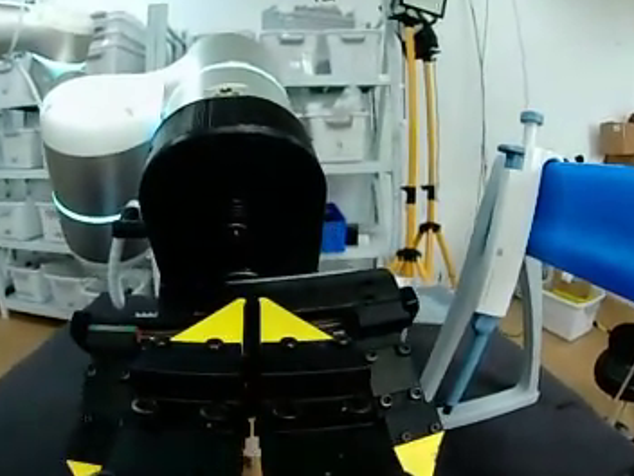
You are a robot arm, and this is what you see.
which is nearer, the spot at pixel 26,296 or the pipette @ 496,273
pipette @ 496,273
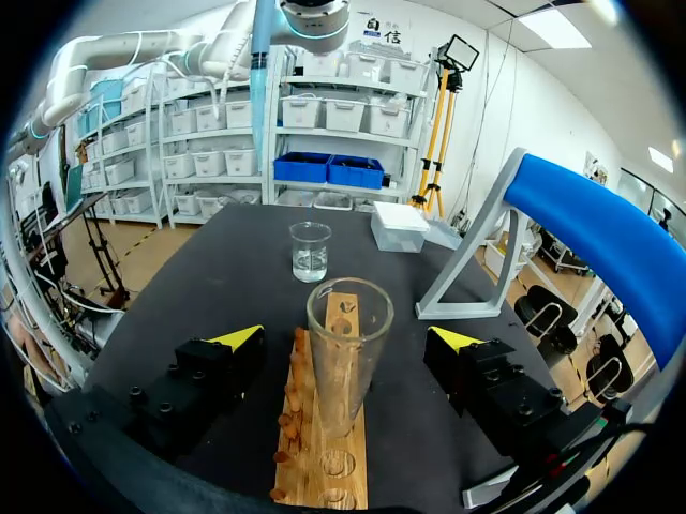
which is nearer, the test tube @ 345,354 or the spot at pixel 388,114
test tube @ 345,354
